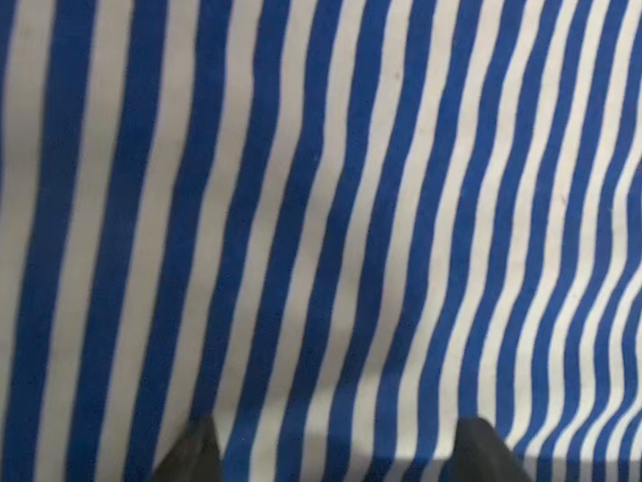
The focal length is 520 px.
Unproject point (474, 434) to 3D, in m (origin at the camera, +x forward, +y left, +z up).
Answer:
(0.090, -0.025, -0.029)

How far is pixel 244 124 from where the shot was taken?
86 millimetres

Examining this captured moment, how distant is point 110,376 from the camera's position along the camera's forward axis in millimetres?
92

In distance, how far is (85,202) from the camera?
0.270 feet

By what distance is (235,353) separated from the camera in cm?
9.8

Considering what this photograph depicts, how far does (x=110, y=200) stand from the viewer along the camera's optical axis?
8.3 centimetres

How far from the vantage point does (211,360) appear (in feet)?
0.318

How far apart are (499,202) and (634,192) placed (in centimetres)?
3.7

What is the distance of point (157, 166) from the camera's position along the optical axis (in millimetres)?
84

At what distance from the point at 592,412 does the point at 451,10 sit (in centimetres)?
9.9

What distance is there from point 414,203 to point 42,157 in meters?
0.063

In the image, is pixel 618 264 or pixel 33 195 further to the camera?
pixel 618 264

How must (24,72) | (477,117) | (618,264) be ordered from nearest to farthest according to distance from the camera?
1. (24,72)
2. (477,117)
3. (618,264)

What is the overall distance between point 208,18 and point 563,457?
0.124m

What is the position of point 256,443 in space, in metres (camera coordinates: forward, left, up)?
(0.105, 0.012, -0.034)

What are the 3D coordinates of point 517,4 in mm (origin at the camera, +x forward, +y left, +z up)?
(94, -38, 43)

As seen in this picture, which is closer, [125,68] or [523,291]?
[125,68]

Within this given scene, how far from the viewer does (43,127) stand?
77 mm

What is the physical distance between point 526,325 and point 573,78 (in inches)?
2.03

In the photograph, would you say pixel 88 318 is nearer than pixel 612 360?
Yes

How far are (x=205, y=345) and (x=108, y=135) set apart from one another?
0.123 ft

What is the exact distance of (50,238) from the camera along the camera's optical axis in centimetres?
8.3

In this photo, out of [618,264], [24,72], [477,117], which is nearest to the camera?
[24,72]
